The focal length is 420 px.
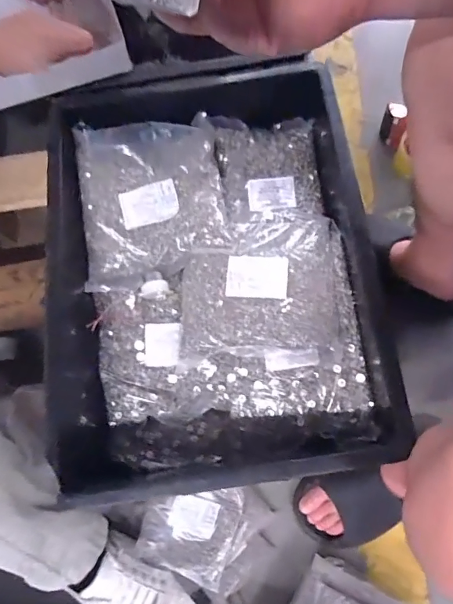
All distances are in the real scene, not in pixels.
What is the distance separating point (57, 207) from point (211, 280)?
0.209 m

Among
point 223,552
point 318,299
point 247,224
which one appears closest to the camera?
point 318,299

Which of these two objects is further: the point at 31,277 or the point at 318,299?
the point at 31,277

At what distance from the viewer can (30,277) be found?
663mm

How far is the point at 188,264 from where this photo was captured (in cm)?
51.8

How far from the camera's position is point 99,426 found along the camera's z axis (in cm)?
51.8

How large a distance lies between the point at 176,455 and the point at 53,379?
0.173 m

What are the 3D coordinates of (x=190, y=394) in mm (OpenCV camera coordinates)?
(-42, 110, 506)

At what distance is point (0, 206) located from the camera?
0.721m

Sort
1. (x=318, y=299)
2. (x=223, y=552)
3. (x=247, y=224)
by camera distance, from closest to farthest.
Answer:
(x=318, y=299)
(x=247, y=224)
(x=223, y=552)

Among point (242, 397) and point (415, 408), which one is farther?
point (415, 408)

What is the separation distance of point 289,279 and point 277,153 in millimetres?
185

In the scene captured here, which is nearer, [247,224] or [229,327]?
[229,327]

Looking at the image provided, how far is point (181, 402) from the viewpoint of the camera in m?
0.503

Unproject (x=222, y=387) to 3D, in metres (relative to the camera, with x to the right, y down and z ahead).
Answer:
(-0.004, 0.101, 0.501)

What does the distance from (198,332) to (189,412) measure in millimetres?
97

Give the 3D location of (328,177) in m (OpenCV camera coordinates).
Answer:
(0.137, -0.166, 0.559)

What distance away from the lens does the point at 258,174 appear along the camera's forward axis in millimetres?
555

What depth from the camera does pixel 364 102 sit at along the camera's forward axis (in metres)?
0.799

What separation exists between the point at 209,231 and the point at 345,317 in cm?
18.9

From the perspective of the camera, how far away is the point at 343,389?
456mm

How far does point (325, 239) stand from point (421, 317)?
30.7 cm

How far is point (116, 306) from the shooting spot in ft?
1.729
